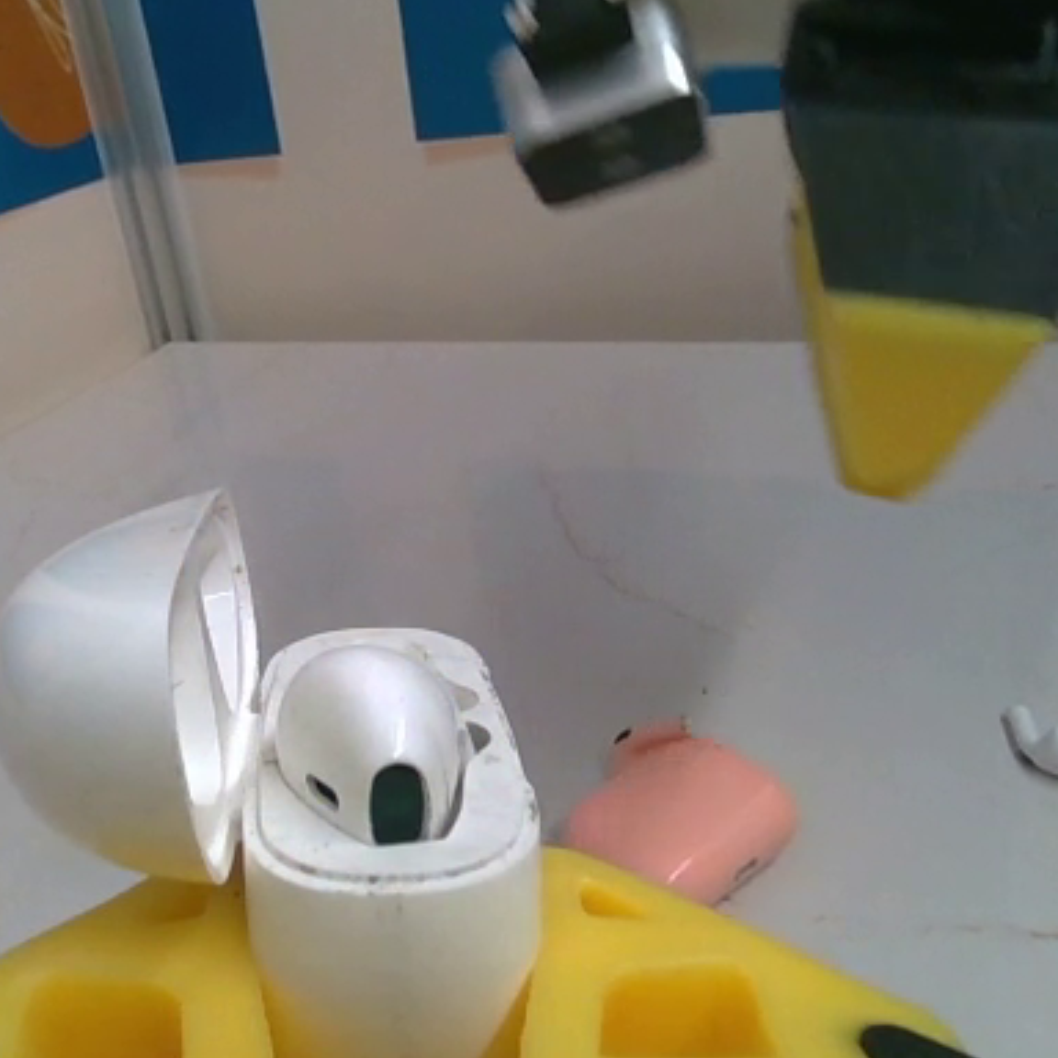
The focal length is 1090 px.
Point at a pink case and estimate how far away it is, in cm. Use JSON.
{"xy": [687, 822], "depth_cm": 28.3}
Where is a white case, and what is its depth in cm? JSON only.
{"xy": [389, 962], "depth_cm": 6.5}
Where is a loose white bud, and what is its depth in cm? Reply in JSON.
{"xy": [1051, 745], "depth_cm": 30.4}
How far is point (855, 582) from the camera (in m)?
0.408
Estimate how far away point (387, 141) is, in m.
0.764
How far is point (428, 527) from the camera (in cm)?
50.2
